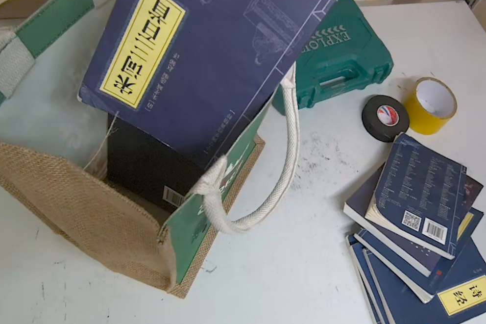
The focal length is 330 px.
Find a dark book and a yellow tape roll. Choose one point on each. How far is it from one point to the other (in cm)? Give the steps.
Dark book: pixel (419, 194), depth ≈ 50.3 cm
Yellow tape roll: pixel (429, 105), depth ≈ 61.3 cm
Offset in the image plane ≈ 16.6 cm
Depth offset = 61.3 − 50.3 = 11.0 cm
Straight-line distance = √(offset in the image plane² + depth offset²) = √(16.6² + 11.0²) = 19.9 cm
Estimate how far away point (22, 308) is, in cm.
38.1
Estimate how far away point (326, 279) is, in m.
0.471
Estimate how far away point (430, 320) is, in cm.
43.9
